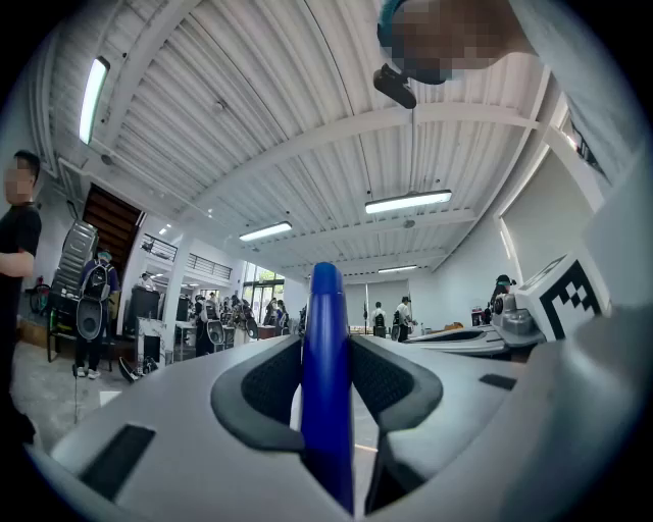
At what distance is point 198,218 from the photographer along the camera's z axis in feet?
8.879

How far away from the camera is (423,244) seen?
370.9 cm

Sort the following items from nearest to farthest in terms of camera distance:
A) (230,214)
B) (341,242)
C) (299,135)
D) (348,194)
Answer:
(299,135) → (348,194) → (230,214) → (341,242)

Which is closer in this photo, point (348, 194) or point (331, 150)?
point (331, 150)

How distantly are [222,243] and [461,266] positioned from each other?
242.66 inches

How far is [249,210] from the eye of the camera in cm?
258.0

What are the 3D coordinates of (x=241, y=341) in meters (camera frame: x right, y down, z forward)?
(-1.880, 1.815, 3.023)

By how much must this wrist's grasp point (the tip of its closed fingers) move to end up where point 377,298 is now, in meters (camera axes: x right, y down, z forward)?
(1.654, 1.126, 4.566)

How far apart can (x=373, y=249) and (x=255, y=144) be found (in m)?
3.574

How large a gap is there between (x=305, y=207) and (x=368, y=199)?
1056 millimetres

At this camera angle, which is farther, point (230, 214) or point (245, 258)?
point (245, 258)

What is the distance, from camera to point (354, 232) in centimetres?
301.1

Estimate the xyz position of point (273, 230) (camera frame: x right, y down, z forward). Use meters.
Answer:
(-0.891, -0.534, 2.625)

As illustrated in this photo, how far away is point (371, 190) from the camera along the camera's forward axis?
2119 mm

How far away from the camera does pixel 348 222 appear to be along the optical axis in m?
2.956

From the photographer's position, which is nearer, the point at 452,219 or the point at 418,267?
the point at 452,219

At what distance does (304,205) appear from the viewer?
8.165 ft

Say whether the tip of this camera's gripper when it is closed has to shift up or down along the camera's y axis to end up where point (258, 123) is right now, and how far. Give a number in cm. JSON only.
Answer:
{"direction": "up", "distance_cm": 146.2}

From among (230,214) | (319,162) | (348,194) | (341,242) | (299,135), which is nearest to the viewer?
(299,135)

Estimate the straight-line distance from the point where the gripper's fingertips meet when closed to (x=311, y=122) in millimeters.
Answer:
1838

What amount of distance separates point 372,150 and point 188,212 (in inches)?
124.31

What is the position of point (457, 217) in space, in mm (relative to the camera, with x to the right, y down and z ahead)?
(2473, -810, 2294)

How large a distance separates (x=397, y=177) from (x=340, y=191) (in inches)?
32.88

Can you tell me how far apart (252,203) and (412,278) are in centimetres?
483.1

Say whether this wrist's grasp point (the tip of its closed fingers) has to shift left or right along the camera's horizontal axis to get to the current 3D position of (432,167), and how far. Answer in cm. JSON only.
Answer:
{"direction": "right", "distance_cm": 140.1}

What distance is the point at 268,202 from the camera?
2409 mm

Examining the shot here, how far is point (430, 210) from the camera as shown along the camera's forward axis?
2420mm
